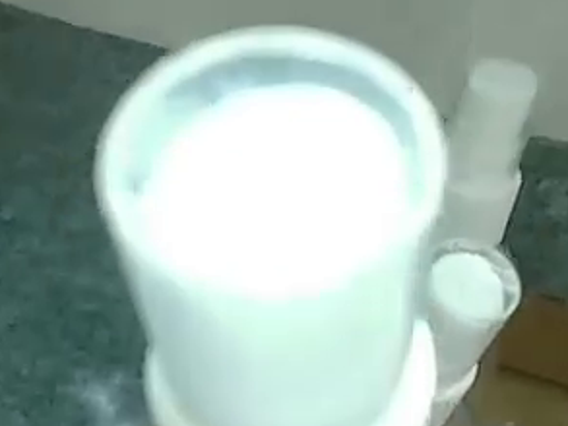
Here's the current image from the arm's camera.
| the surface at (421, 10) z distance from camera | 0.348 meters |
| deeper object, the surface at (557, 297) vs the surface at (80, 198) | the surface at (80, 198) |
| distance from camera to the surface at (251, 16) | 0.387 meters |
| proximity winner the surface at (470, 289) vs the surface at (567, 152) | the surface at (470, 289) |
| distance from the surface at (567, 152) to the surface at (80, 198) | 0.199 meters |
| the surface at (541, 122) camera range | 0.363 meters |
